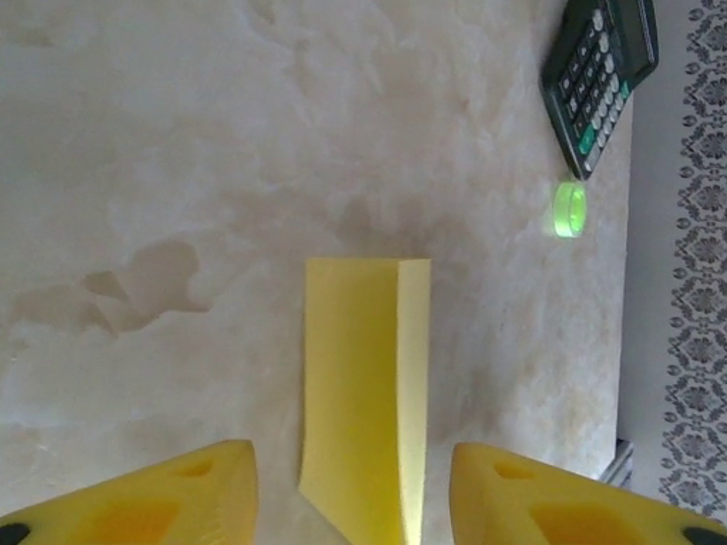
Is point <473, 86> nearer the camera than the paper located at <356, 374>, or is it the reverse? The paper located at <356, 374>
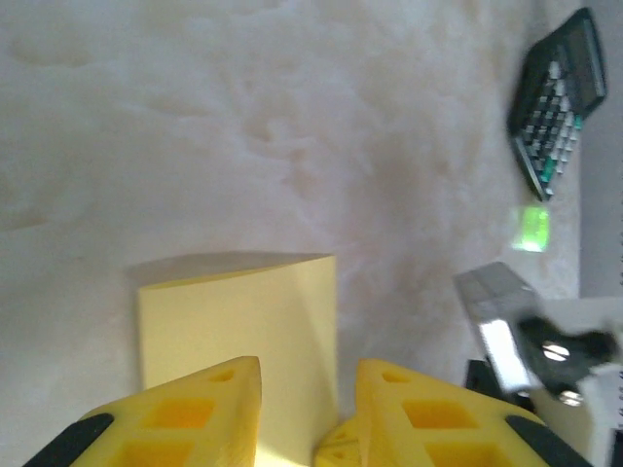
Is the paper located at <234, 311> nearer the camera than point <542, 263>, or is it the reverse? The paper located at <234, 311>
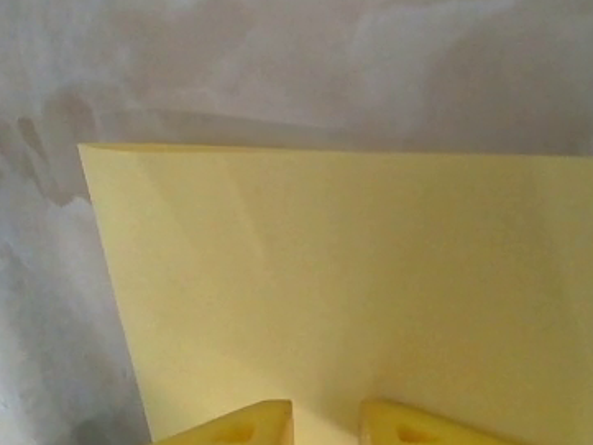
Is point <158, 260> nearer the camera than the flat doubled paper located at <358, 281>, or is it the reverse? The flat doubled paper located at <358, 281>
